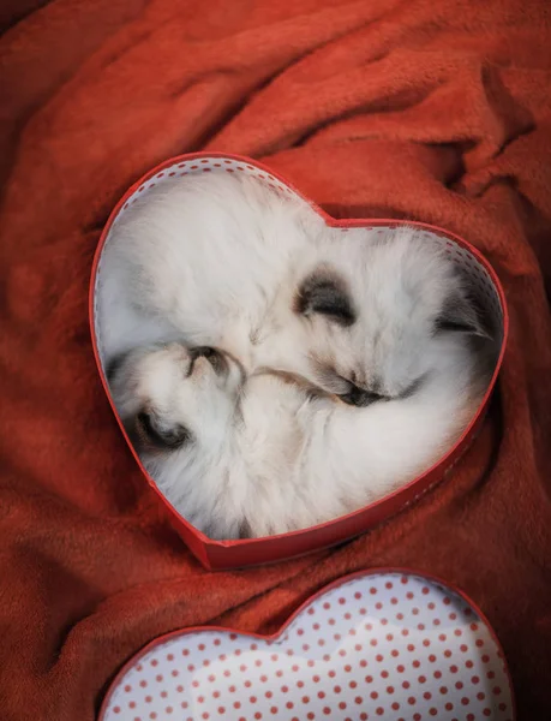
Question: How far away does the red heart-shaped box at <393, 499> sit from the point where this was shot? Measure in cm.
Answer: 67.6 centimetres

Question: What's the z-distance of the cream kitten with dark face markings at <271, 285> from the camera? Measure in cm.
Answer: 71.2 centimetres

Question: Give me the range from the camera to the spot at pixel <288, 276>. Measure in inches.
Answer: 27.9 inches

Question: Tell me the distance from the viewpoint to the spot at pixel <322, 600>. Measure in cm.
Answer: 70.0 centimetres

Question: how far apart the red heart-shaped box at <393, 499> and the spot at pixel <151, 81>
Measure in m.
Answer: 0.327 metres

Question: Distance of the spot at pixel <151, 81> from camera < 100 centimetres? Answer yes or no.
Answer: Yes

